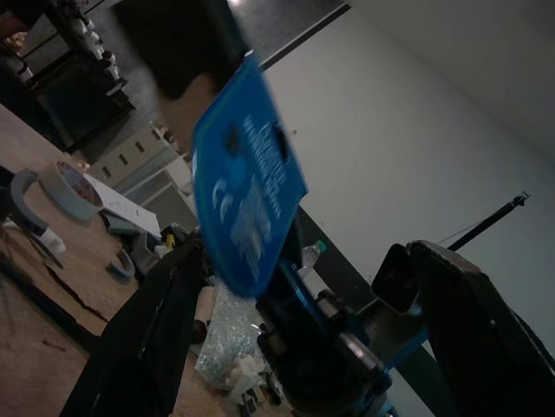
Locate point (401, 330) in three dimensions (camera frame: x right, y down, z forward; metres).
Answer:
(0.081, 0.084, 0.240)

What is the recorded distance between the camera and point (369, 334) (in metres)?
0.239

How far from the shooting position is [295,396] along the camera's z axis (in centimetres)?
21.1

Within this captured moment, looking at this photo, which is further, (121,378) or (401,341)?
(401,341)

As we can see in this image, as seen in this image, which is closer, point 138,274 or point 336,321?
point 336,321

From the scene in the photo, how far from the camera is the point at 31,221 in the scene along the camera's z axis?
28.1 centimetres

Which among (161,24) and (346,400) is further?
(346,400)

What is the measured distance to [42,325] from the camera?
26.6 centimetres

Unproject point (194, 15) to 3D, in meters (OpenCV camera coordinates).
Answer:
(-0.032, -0.071, 0.130)

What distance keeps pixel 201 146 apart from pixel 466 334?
0.076 metres

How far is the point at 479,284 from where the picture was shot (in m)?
0.079

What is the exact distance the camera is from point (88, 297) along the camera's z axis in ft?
1.159

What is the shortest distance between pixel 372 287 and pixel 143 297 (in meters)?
0.216

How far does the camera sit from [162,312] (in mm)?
72

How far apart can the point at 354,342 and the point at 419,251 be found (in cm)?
12.0

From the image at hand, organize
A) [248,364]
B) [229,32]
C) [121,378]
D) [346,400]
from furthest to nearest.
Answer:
[248,364]
[346,400]
[229,32]
[121,378]

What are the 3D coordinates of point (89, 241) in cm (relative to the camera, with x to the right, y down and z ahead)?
(-24.9, 4.4, 45.3)

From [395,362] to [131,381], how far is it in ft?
0.685

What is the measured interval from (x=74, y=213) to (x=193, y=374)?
257mm

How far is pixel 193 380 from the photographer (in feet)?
1.419

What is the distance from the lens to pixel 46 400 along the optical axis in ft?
0.723

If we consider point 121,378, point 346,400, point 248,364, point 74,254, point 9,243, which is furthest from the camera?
point 248,364
